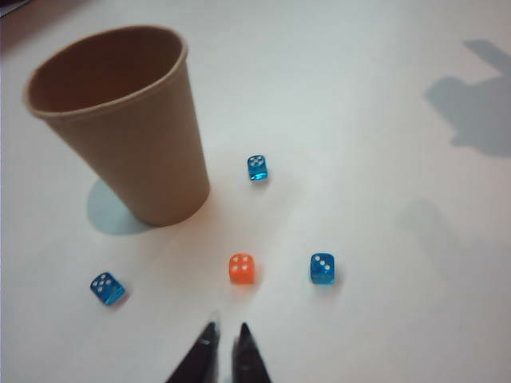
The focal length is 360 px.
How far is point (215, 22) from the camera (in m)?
0.392
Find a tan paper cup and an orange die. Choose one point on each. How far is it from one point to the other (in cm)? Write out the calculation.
Tan paper cup: at (82, 83), depth: about 19.8 cm
Orange die: at (242, 267), depth: about 18.2 cm
Gap across the image: about 13.1 cm
Depth gap = 19.8 - 18.2 = 1.6 cm
Distance = sqrt(gap across the image^2 + depth gap^2) = sqrt(13.1^2 + 1.6^2) = 13.2 cm
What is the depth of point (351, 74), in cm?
29.8
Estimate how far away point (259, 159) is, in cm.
23.0
